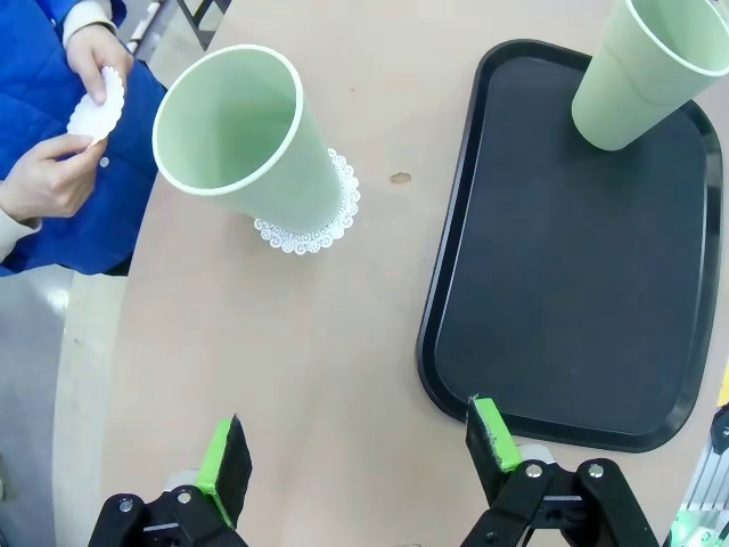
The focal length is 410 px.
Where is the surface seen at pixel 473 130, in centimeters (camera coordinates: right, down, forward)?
(9.2, -12.2, 31.8)

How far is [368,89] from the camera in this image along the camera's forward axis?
34.6 cm

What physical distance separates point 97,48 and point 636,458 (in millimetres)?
635

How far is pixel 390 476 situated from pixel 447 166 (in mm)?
261

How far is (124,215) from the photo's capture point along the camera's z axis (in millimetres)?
471

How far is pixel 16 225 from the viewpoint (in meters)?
0.31

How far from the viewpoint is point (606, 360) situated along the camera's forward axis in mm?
296

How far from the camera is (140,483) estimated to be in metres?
0.34

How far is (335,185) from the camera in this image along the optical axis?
29.9 centimetres

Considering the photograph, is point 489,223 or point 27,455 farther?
point 27,455

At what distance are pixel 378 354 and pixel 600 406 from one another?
193mm

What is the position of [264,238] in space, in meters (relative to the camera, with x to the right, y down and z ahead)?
(-0.083, -0.034, 0.345)

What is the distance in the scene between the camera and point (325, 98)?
35.1 cm

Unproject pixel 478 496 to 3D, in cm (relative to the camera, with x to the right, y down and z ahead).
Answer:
(9.7, 18.1, 30.2)

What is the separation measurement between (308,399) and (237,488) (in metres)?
0.22

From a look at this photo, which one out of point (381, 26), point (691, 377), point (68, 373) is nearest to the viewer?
point (691, 377)

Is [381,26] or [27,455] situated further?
[27,455]

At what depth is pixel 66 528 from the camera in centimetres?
131.9

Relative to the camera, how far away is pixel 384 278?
0.33 metres

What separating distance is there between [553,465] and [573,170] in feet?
0.95

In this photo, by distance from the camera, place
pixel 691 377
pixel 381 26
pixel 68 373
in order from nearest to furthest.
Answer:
pixel 691 377, pixel 381 26, pixel 68 373

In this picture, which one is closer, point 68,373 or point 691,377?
point 691,377

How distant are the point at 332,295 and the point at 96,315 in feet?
4.78
